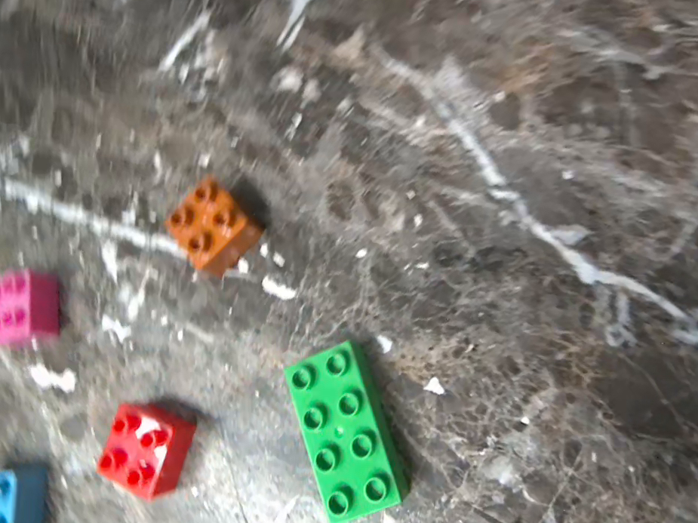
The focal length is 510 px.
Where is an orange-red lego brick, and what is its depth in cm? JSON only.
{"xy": [212, 226], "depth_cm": 24.1}
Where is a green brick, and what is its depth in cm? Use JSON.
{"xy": [363, 484], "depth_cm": 20.0}
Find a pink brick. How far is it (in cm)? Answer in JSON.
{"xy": [21, 296], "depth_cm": 26.4}
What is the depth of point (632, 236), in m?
0.21
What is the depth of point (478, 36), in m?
0.24
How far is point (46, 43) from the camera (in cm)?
31.4
